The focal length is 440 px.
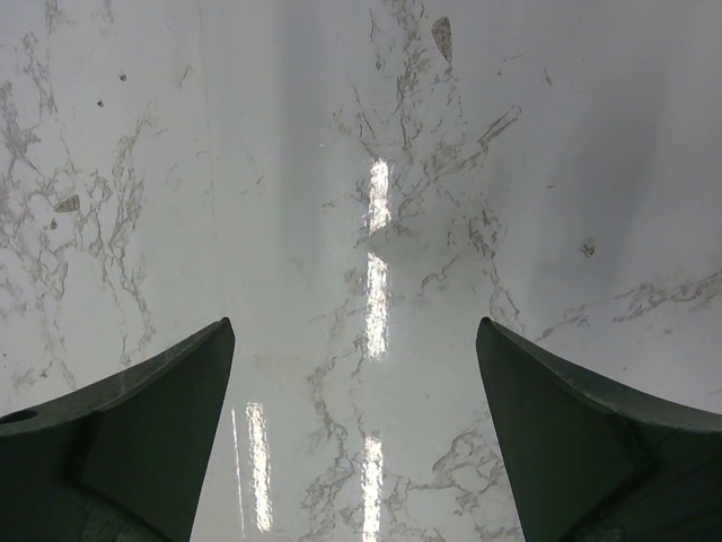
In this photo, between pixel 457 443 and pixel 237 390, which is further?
pixel 237 390

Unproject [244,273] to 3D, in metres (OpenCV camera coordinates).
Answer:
(-0.060, 0.001, 0.230)

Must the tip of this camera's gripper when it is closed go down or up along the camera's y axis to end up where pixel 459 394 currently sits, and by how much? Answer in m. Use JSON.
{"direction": "down", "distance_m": 0.035}

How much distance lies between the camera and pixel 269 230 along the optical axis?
0.710 ft

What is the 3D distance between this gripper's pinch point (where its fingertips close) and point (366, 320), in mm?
61

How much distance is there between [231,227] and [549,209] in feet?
0.49

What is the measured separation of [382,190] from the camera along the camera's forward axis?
0.19 m

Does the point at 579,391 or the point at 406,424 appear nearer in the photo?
the point at 579,391

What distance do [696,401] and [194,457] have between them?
0.18 m

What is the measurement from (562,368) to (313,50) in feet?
0.51

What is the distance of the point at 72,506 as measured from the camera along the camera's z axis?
68mm

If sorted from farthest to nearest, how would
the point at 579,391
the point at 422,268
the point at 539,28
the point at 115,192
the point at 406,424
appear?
the point at 115,192
the point at 406,424
the point at 422,268
the point at 539,28
the point at 579,391

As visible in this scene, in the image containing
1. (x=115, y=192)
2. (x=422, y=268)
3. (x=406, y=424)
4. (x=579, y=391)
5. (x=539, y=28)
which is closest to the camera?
(x=579, y=391)

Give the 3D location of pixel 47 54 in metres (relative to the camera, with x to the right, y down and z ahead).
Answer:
(-0.171, -0.120, 0.240)

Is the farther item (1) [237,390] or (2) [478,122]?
(1) [237,390]

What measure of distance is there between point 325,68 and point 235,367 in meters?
0.17

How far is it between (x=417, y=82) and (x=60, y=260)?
25.6cm

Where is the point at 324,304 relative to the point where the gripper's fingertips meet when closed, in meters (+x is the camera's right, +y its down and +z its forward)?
(-0.015, -0.005, 0.067)

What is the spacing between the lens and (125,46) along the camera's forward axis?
0.719 feet

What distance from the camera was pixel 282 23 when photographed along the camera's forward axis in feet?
0.60

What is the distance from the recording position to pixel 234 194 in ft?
0.72

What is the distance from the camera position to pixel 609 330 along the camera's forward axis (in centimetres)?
16.9

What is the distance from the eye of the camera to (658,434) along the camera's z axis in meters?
0.06

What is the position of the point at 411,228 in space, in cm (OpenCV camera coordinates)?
(2.2, -1.9, 18.8)

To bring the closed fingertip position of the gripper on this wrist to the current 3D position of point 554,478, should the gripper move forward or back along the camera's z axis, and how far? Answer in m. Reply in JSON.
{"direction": "back", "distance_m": 0.056}

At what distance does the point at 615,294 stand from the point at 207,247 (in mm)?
192

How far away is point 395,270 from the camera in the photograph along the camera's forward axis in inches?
7.75
